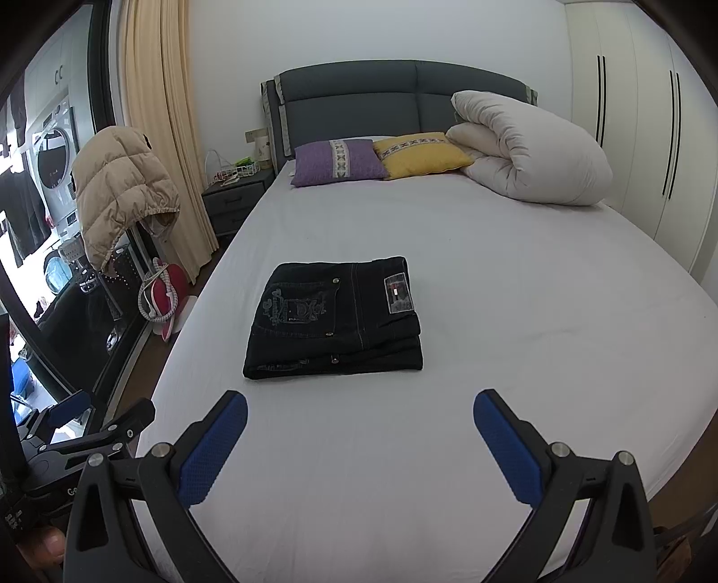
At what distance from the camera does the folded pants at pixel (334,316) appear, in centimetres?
37.4 centimetres
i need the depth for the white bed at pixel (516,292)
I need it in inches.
18.8 inches
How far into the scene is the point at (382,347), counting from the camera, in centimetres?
35.1 centimetres
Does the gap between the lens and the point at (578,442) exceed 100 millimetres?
yes
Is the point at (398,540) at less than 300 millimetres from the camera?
yes
